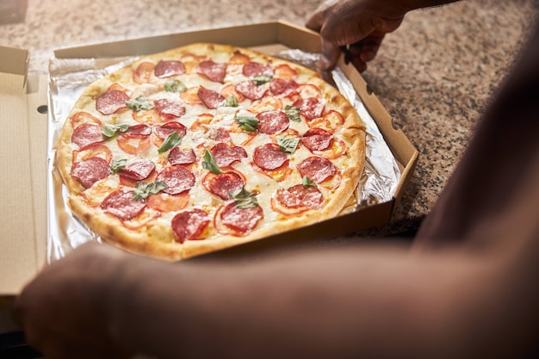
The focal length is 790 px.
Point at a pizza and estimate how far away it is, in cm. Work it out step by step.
Pixel: (208, 151)
Edges: (56, 162), (363, 136)
Span in the image = √((363 − 56)² + (162 − 136)²) = 308 px
True span ≈ 32.3 cm
Depth = focal length × true span ÷ span in the image = 790 × 32.3 ÷ 308 = 82.8 cm
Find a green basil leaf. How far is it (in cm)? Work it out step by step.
Pixel: (147, 189)
Edges: (133, 194), (165, 183)
Span in the image = √((165 − 133)² + (194 − 183)²) = 34 px
True span ≈ 3.4 cm
Depth = focal length × true span ÷ span in the image = 790 × 3.4 ÷ 34 = 79.0 cm
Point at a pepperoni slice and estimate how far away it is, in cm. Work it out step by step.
Pixel: (123, 205)
Edges: (102, 201), (143, 208)
Span in the image = √((143 − 102)² + (208 − 201)²) = 42 px
True span ≈ 4.0 cm
Depth = focal length × true span ÷ span in the image = 790 × 4.0 ÷ 42 = 75.2 cm
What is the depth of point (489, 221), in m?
0.51
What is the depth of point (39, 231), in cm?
73.4
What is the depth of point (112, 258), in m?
0.56
